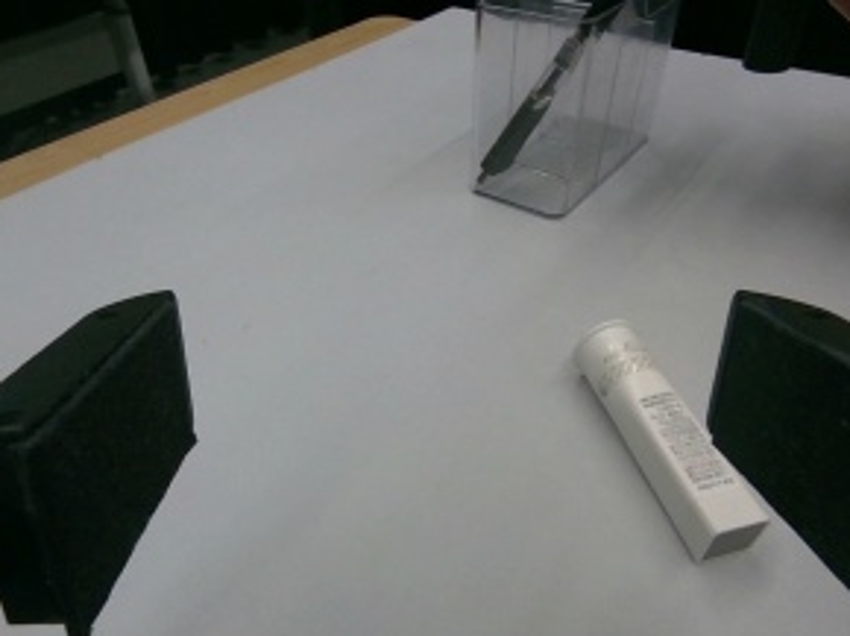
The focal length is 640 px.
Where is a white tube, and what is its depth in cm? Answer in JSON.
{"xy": [716, 514], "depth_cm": 18.8}
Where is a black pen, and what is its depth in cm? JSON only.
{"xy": [526, 115], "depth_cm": 32.1}
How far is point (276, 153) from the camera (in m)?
0.421
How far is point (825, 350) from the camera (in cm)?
7.7
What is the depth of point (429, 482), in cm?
22.4
